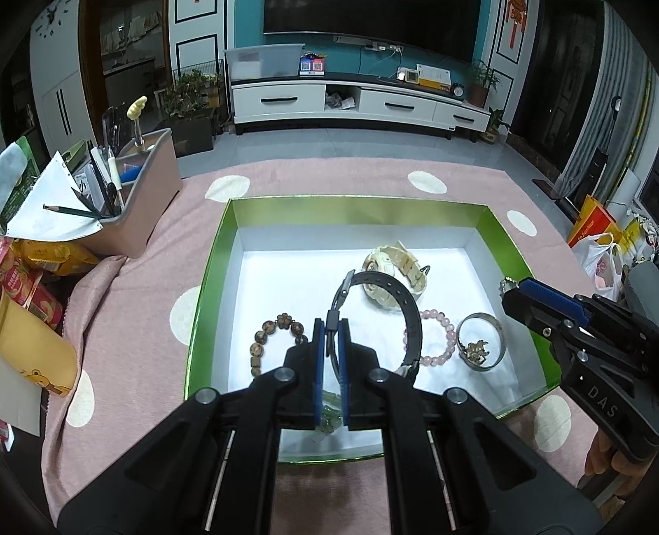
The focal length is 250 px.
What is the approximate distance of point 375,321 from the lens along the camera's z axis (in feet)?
0.741

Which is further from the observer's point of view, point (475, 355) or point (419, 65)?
point (419, 65)

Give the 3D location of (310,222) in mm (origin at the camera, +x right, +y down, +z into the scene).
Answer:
(-18, -37, 244)

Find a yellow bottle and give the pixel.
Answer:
(29,338)

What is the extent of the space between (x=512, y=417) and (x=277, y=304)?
0.852 ft

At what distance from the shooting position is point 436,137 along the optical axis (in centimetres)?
176.9

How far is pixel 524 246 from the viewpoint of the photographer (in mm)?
316

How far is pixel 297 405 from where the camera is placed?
70 millimetres

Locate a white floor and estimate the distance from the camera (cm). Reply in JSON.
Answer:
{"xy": [288, 272], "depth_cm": 25.4}

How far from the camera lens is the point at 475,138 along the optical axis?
1830 millimetres

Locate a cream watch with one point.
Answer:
(391, 268)

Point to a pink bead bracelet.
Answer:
(441, 342)

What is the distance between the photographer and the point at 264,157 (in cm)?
131.6

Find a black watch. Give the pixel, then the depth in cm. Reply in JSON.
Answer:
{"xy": [406, 309], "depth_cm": 13.2}

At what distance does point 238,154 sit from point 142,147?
47.98 inches

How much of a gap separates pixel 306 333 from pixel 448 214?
0.191 m

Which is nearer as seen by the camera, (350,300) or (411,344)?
(411,344)

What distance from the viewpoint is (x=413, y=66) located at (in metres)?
1.497

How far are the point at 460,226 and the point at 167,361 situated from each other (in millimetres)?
337

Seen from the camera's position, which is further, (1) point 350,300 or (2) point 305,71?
(2) point 305,71

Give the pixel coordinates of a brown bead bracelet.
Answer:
[269, 330]

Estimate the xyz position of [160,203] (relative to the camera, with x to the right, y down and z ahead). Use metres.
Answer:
(-0.239, -0.081, 0.295)

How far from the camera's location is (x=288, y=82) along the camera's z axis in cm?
127.4
